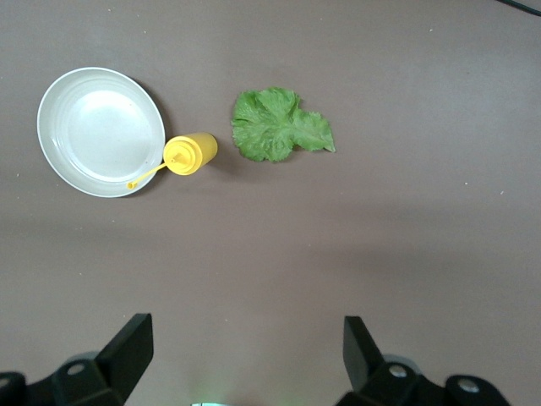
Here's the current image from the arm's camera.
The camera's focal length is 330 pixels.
Input: Determine if the green lettuce leaf sits right or left of the yellow squeeze bottle in the picture.
Output: right
Input: Looking at this image, if the gripper moves 10 centimeters forward, will the fingertips stop short of the yellow squeeze bottle? Reply YES or NO.
Output: YES
